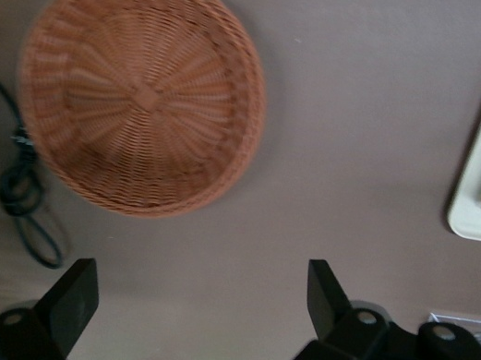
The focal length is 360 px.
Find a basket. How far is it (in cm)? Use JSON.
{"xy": [142, 86], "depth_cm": 45.6}
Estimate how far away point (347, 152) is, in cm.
47.9
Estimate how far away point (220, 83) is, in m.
0.450
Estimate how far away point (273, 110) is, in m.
0.468
